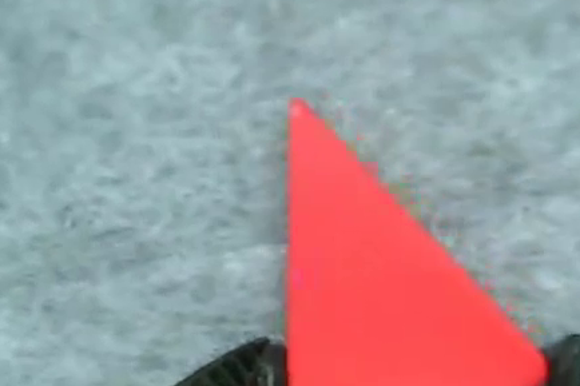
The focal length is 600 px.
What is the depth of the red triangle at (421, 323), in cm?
10.4
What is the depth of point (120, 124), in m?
0.101
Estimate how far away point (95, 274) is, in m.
0.110
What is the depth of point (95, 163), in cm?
10.3
